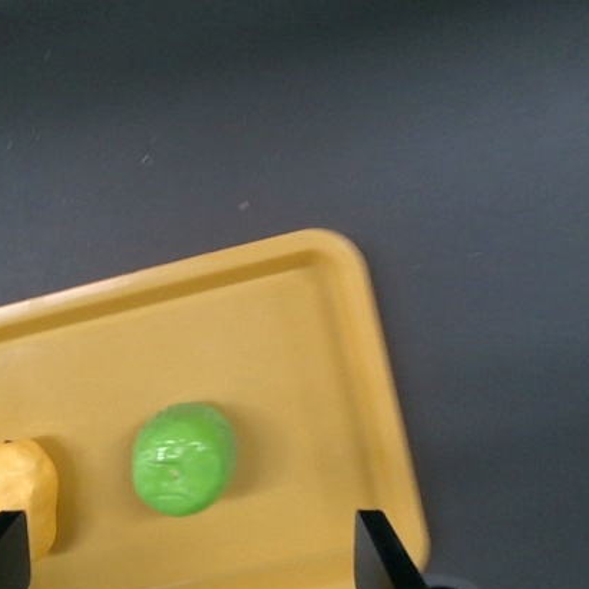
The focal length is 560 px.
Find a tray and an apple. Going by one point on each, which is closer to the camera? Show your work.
Tray: at (285, 347), depth ≈ 41.1 cm
Apple: at (182, 459), depth ≈ 34.9 cm
Comparison: 34.9 < 41.1
Answer: apple
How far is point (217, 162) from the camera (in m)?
0.41
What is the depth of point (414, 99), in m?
0.40
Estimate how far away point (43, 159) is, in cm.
41.4
